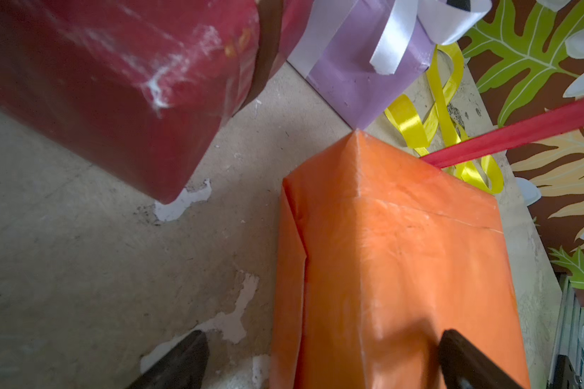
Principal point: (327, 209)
Estimate where the white bow is relative to the camera in 3D, returning x, y, z in centimeters with axes x right, y down, z forward. 4.0, -10.1, 14.4
